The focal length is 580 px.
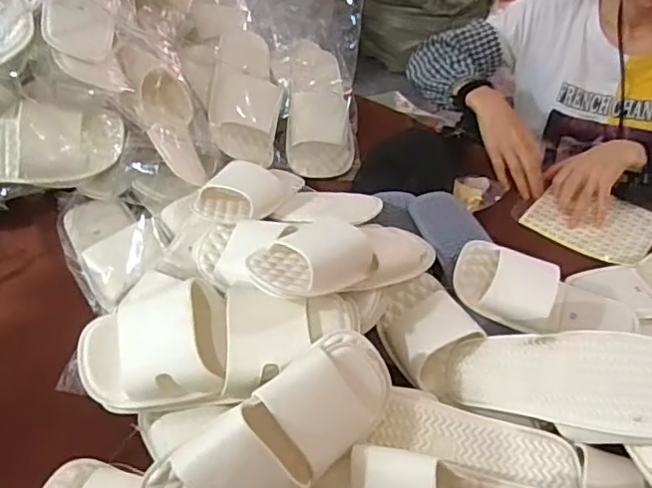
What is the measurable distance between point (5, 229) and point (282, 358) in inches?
19.41

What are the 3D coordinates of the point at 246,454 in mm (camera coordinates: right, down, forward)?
(-66, 176, 484)

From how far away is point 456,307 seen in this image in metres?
0.665

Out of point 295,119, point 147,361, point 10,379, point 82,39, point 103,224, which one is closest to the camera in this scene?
point 147,361

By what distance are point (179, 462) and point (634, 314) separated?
0.559 m

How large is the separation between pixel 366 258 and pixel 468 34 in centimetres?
62.5

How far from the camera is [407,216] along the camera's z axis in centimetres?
76.3

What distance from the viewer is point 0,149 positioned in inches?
31.32

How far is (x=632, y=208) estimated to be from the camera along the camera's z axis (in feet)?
3.003

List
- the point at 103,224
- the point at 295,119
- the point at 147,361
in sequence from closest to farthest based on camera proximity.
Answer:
1. the point at 147,361
2. the point at 103,224
3. the point at 295,119

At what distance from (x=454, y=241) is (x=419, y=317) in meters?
0.127

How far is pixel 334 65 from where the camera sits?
3.392 ft

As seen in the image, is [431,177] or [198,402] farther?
[431,177]

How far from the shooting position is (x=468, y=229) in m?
0.752

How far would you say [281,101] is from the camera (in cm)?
94.5

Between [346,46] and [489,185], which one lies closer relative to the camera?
[489,185]

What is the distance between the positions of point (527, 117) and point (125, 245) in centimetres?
77.6

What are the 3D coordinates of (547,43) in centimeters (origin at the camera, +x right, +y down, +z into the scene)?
(39.6, -35.9, 103.7)

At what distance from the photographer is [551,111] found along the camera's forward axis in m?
1.056

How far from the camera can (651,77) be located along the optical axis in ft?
3.239

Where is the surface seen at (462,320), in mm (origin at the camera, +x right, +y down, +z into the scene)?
(154, 86, 656)

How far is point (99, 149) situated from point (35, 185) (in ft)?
0.320

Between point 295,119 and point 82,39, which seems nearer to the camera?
point 82,39
